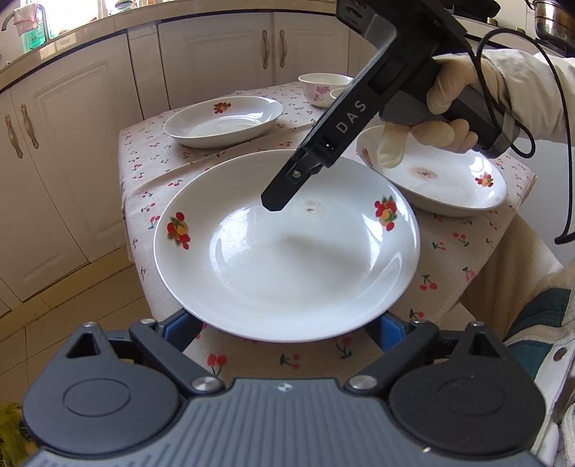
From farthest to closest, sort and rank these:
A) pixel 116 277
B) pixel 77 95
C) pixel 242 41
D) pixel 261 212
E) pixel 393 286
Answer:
pixel 116 277 > pixel 242 41 > pixel 77 95 > pixel 261 212 > pixel 393 286

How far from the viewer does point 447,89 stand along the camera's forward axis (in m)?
0.13

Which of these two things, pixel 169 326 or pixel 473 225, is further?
pixel 473 225

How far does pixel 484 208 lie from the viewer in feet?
0.62

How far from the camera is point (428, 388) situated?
0.167ft

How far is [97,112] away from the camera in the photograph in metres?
0.55

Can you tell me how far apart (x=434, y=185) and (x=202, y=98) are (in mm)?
749

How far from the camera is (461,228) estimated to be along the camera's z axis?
0.22m

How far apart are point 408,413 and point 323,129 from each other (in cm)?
12.9

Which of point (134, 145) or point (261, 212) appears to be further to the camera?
point (134, 145)

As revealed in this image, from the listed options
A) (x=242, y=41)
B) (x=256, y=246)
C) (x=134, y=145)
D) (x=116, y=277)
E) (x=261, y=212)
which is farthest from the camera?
(x=116, y=277)

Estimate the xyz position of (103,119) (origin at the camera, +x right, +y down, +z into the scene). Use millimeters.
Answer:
(-518, -350, 576)

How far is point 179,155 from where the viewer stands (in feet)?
1.11

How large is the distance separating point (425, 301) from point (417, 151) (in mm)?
223

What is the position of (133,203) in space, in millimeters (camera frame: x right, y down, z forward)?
(-171, -43, 266)

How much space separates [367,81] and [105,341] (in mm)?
160

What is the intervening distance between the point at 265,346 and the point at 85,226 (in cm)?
87.2

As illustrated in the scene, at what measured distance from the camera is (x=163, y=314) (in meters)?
0.17

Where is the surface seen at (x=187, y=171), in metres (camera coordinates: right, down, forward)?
(-0.119, -0.085, 0.303)

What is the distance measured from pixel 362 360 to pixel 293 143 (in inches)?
11.31

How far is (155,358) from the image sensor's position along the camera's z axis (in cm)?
7.0

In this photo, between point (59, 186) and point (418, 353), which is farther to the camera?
point (59, 186)

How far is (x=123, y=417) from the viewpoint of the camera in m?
0.04
